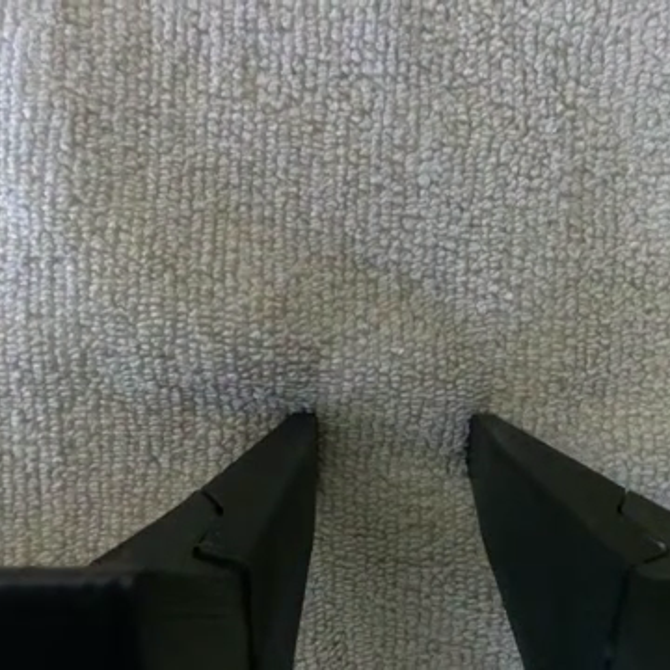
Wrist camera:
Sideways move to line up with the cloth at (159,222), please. Just about 0.041 metres to the left.
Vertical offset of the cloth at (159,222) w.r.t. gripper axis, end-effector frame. The cloth at (159,222) is 0.040 metres up.
